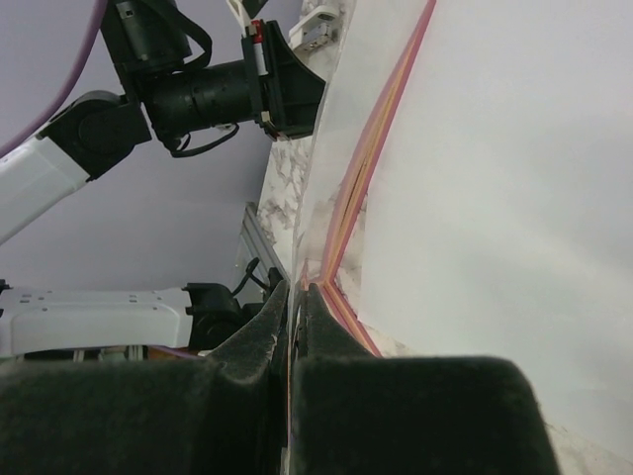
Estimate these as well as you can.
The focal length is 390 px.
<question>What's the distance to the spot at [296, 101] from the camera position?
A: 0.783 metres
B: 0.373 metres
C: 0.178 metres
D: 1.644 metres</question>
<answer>B</answer>
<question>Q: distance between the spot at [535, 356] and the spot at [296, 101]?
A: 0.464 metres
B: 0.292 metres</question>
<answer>B</answer>
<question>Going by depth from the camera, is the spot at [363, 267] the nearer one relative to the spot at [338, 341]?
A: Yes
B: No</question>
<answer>B</answer>
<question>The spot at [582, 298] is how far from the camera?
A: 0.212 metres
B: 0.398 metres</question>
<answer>A</answer>
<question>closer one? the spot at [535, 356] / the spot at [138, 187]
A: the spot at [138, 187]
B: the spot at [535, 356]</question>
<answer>B</answer>
